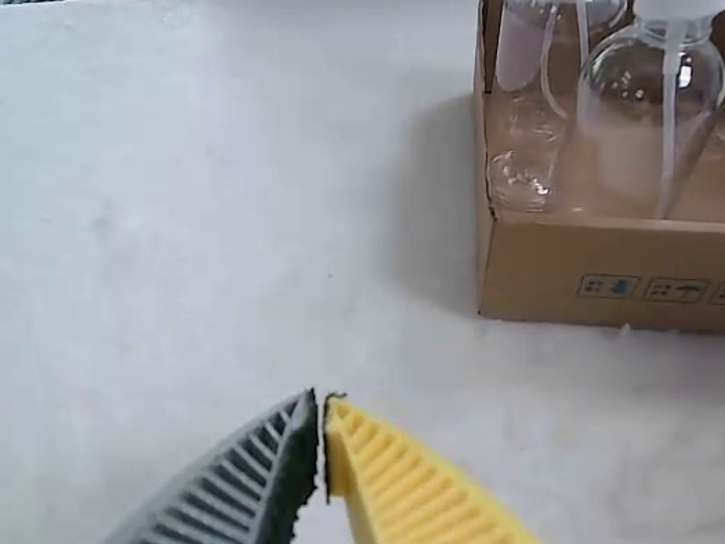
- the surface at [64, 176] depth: 0.319 metres.
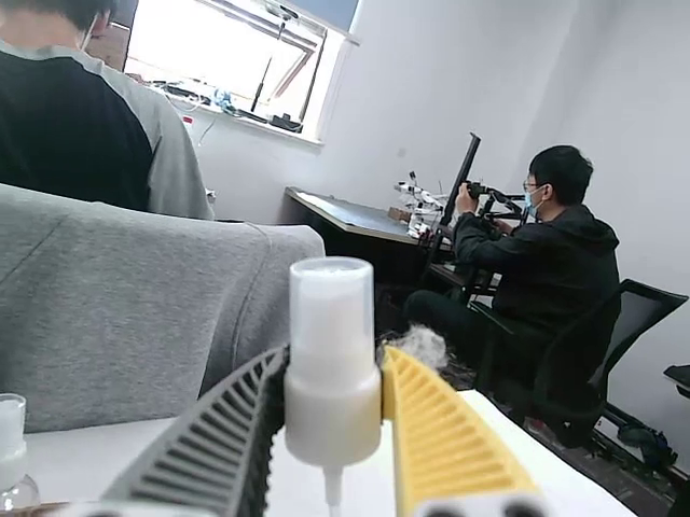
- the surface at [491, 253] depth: 1.694 metres.
